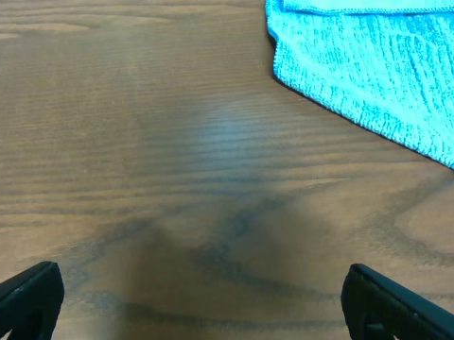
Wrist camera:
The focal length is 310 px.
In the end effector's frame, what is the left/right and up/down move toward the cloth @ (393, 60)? right: 16.5 cm, up: 4.2 cm
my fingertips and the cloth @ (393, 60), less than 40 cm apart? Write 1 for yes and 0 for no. 1
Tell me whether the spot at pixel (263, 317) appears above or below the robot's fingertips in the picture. below
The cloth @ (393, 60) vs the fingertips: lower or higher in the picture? higher
